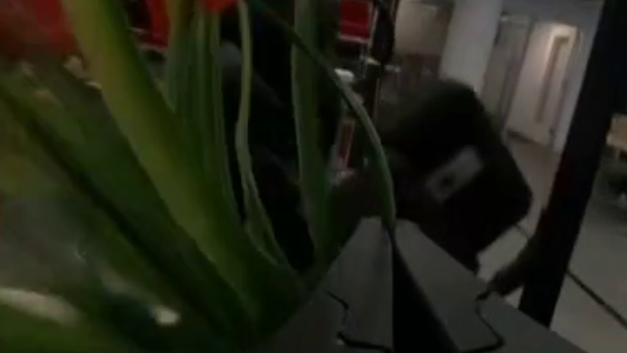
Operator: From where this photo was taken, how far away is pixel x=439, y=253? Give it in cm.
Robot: About 9 cm
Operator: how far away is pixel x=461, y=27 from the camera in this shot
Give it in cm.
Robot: About 522 cm
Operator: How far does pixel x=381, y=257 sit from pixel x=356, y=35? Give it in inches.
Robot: About 179 in
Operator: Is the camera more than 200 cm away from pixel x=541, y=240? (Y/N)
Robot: N
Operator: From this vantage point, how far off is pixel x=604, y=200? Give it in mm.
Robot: About 4994 mm
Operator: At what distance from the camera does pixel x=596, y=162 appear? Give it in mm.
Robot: About 600 mm
